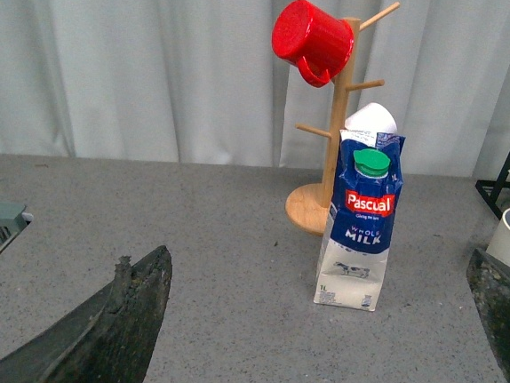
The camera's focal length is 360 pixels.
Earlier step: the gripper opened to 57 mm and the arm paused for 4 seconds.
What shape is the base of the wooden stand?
The base of the wooden stand is round and flat, like a disc.
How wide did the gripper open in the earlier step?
57 mm.
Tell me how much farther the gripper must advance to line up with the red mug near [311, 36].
Roughly 0.327 m
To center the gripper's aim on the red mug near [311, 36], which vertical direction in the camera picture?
Up
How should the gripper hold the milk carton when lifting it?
Upright, gently around its sides.
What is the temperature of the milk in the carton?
Can't tell from the photo.
